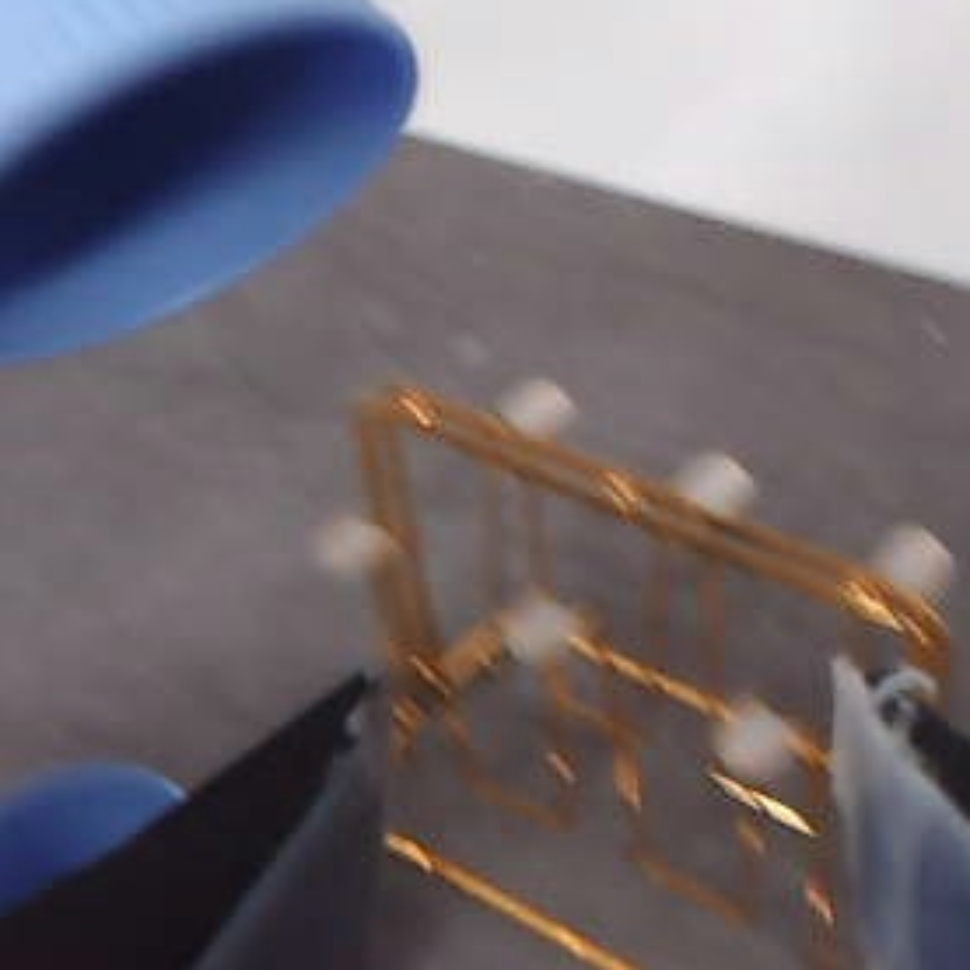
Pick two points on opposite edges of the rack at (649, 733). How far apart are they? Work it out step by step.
Actual size ≈ 19.1 cm
Opposite edges: (532, 934), (724, 452)
Size in pixels = √((724 - 532)² + (934 - 452)²) = 519 px
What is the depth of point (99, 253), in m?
0.240
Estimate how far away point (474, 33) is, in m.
1.008
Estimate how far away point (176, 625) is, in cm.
70.6
